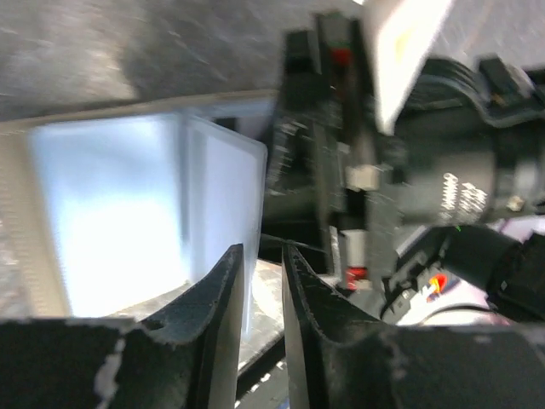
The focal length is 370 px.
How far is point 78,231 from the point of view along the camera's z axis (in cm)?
17.1

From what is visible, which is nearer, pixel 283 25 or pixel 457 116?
pixel 457 116

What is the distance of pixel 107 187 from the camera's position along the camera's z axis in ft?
0.558

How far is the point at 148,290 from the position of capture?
20.7 cm

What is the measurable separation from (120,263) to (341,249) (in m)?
0.116

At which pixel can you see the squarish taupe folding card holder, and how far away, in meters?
(29, 222), 0.157 meters

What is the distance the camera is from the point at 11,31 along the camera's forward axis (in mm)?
129

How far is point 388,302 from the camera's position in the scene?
38.5cm

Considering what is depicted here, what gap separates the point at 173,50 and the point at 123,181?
6.4cm

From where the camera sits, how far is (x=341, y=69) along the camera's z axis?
118mm

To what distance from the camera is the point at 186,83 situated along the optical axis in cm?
17.4

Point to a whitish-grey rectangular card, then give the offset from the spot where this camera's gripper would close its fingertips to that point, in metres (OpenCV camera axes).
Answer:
[224,196], offset (-0.018, -0.023, 0.022)

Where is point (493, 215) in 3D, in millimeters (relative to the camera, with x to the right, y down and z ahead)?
(80, 4, 134)

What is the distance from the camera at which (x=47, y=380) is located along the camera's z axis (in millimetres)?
30

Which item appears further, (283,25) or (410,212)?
(283,25)

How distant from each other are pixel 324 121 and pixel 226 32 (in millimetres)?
99

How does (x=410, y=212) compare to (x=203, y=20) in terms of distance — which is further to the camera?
(x=203, y=20)

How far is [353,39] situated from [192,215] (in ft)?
0.391

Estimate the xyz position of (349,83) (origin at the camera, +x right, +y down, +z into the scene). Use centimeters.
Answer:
(2.3, -3.6, 11.2)
